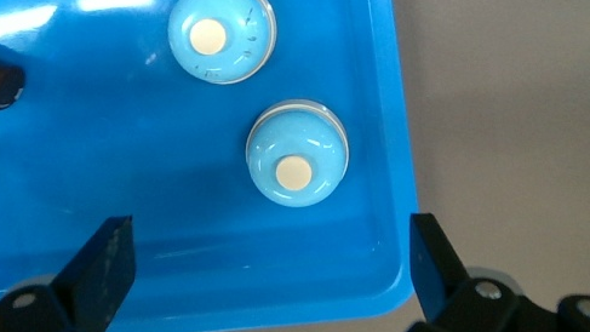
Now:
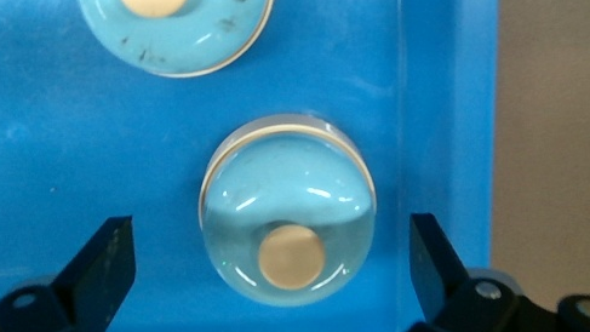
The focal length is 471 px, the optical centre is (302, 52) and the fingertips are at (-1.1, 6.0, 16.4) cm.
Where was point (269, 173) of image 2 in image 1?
[280, 131]
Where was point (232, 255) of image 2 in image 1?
[262, 175]
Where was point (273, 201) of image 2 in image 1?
[282, 145]
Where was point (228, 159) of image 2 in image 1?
[259, 126]
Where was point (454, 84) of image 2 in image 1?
[376, 70]
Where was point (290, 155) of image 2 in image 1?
[290, 120]
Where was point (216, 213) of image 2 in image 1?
[254, 155]
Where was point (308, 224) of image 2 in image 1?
[302, 155]
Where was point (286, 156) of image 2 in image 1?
[289, 122]
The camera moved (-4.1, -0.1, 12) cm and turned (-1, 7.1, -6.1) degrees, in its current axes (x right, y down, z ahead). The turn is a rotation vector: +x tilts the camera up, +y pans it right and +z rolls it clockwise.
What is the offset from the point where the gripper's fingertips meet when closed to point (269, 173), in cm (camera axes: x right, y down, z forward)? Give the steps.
Match in image 1: (280, 131)
Lens distortion: small
With the camera's turn undone = (280, 131) rotated by (1, -7.1, 6.1) degrees = (213, 118)
Parallax in x = 213 − 269 = -56 px
Pixels from centre = 213 − 302 = -89 px
Depth = (focal length × move right − pixels from centre × move ahead) / parallax = (471 × (-4.1) − (-89) × 12) / (-56) = (-1931.1 − (-1068)) / (-56) = -863.1 / (-56) = 15.4 cm
Right of the camera = (x − centre x) × depth / focal length = (269 − 302) × 15.4 / 471 = -1.1 cm
Down from the camera = (y − centre y) × depth / focal length = (173 − 52) × 15.4 / 471 = 4.0 cm
Offset = (right, down, depth) − fingertips = (-1.1, 4.0, 15.4) − (-1.1, 6.0, 16.4) = (0.0, -2.0, -1.0) cm
Between the fingers? no
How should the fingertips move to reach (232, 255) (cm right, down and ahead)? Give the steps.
Match in image 1: (262, 175)
Lens distortion: small
With the camera's turn undone = (262, 175) rotated by (1, -7.1, 6.1) degrees = (190, 160)
Parallax in y = 160 − 255 = -95 px
Pixels from centre = 160 − 52 = 108 px
Depth = (focal length × move down − pixels from centre × move ahead) / parallax = (471 × (-0.1) − 108 × 12) / (-95) = (-47.1 − 1296) / (-95) = -1343.1 / (-95) = 14.1 cm
Right of the camera = (x − centre x) × depth / focal length = (232 − 302) × 14.1 / 471 = -2.1 cm
Down from the camera = (y − centre y) × depth / focal length = (255 − 52) × 14.1 / 471 = 6.1 cm
Offset = (right, down, depth) − fingertips = (-2.1, 6.1, 14.1) − (-1.1, 6.0, 16.4) = (-1.0, 0.1, -2.3) cm
Between the fingers? yes
